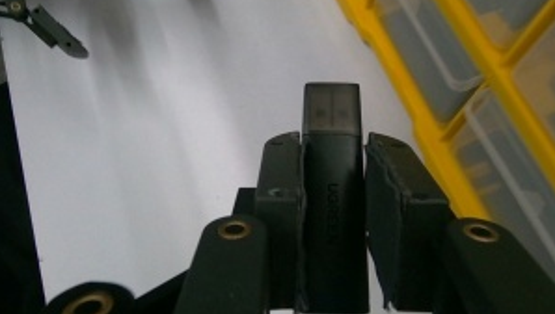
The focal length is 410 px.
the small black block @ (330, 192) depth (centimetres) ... 8.8
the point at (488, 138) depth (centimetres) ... 20.4
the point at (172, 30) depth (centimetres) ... 35.2
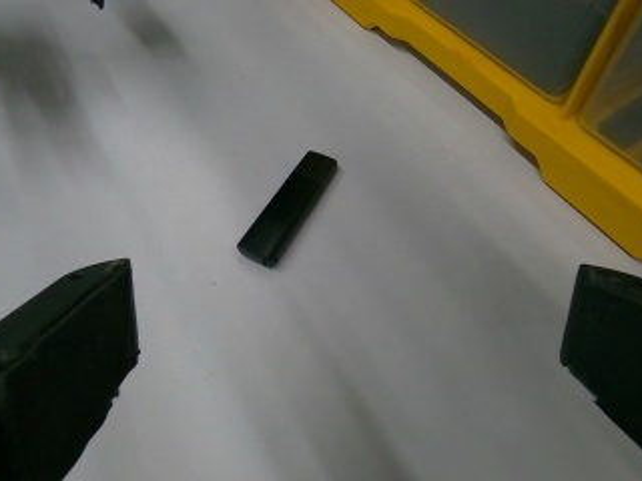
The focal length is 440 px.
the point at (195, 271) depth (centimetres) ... 19.1
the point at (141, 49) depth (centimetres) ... 28.0
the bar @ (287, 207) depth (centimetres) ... 19.4
